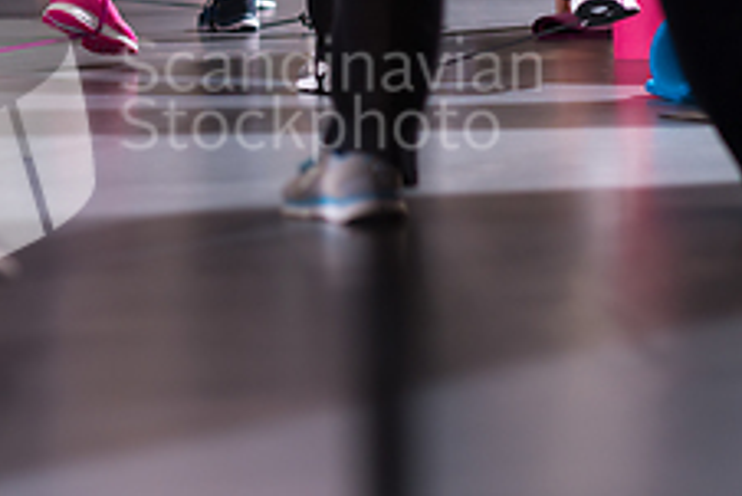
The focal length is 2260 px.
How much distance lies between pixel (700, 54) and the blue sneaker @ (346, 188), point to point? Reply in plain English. The distance of pixel (700, 54) from the blue sneaker @ (346, 188) is about 0.48 meters.
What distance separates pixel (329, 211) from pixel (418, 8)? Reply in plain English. As the crow flies, pixel (329, 211) to pixel (418, 8) is 0.29 meters.
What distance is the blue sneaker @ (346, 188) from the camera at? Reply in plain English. Measured from the camera, the blue sneaker @ (346, 188) is 2.93 meters away.
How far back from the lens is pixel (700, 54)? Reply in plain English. From where the picture was taken, pixel (700, 54) is about 2.78 meters away.
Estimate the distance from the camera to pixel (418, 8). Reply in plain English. From the lens, pixel (418, 8) is about 2.88 meters away.
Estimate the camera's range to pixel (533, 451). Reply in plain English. The picture puts pixel (533, 451) at a depth of 2.28 meters.
